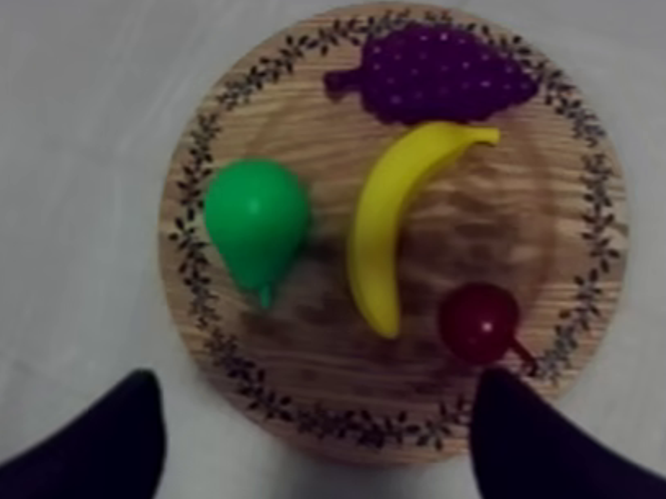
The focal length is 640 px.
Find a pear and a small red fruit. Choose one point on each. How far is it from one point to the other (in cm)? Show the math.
Pear: at (254, 220), depth: about 36.2 cm
Small red fruit: at (481, 318), depth: about 34.9 cm
Gap across the image: about 13.9 cm
Depth gap = 36.2 - 34.9 = 1.3 cm
Distance = sqrt(gap across the image^2 + depth gap^2) = sqrt(13.9^2 + 1.3^2) = 14.0 cm
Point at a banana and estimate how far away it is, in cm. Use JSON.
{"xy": [393, 211], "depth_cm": 37.0}
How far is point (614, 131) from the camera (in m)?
0.395
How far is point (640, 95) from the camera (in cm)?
39.5
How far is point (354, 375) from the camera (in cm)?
39.2
